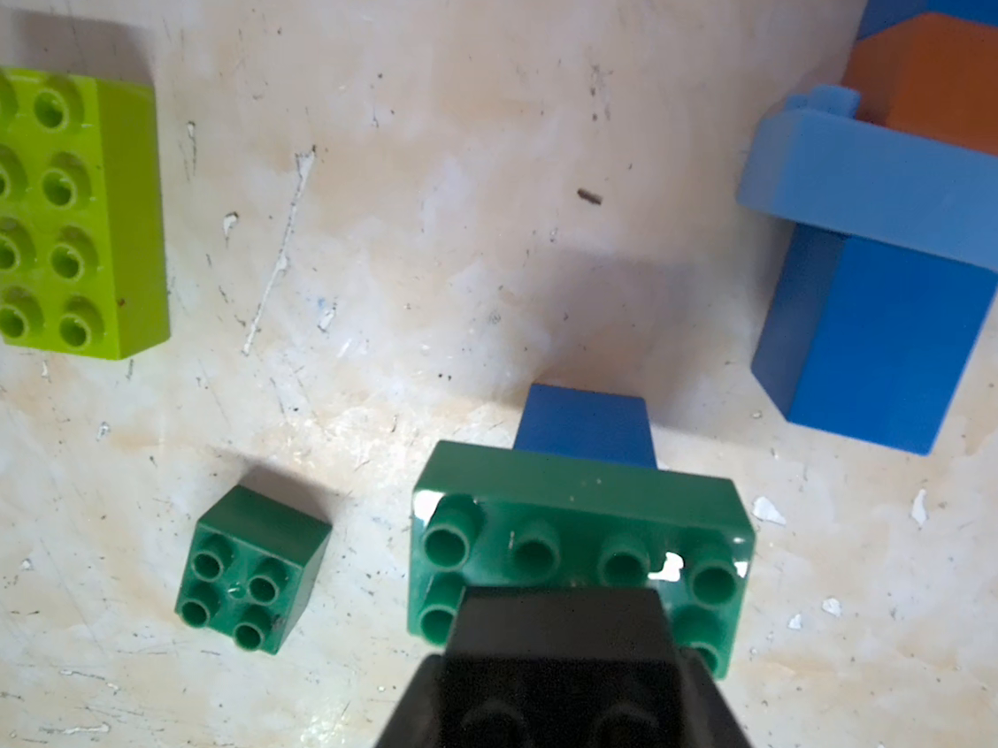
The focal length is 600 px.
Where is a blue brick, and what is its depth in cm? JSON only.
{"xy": [871, 332], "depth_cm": 12.3}
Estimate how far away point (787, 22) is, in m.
0.138
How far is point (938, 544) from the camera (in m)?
0.168
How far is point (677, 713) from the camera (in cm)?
7.7
